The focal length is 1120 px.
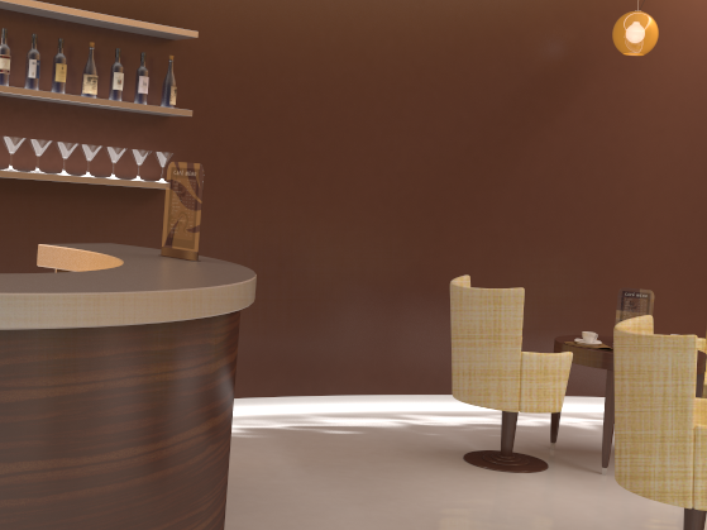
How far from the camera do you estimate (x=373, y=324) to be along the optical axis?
24.5 ft

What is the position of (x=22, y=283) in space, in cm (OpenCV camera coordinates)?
(-97, 6, 333)

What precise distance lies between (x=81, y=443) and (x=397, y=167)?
4415 mm

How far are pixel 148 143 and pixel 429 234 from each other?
6.77 ft

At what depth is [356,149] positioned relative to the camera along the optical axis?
7.29m

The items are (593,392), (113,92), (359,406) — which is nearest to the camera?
(113,92)

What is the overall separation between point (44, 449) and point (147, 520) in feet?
1.66

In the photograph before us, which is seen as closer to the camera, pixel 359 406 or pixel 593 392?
pixel 359 406

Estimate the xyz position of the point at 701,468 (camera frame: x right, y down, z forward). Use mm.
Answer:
(1317, 771, 4221)

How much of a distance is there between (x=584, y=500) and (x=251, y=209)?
2.72 meters

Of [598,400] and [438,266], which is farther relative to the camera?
[598,400]

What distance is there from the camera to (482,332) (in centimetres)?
597

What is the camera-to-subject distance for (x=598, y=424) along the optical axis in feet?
25.0

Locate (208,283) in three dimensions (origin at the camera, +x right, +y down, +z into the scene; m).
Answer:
(-0.49, 0.06, 3.79)

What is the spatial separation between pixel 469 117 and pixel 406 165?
0.58 metres

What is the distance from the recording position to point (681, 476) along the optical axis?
426cm

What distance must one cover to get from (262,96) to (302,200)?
71 cm

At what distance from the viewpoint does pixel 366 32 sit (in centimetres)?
724

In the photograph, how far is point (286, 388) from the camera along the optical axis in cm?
722

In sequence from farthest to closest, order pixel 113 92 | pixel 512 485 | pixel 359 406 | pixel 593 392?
pixel 593 392
pixel 359 406
pixel 113 92
pixel 512 485

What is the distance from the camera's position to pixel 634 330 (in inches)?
187

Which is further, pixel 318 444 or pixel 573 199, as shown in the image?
pixel 573 199

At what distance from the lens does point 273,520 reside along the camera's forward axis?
4.89 meters
